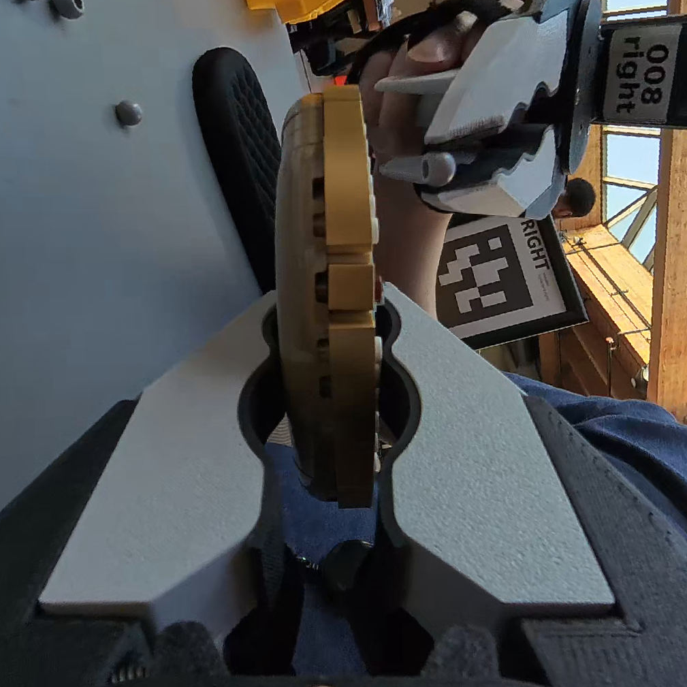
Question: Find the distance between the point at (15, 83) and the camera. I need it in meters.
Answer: 0.166

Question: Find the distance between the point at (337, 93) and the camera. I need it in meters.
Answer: 0.117

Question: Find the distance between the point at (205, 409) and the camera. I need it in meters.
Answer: 0.093

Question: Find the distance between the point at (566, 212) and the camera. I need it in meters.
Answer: 4.884

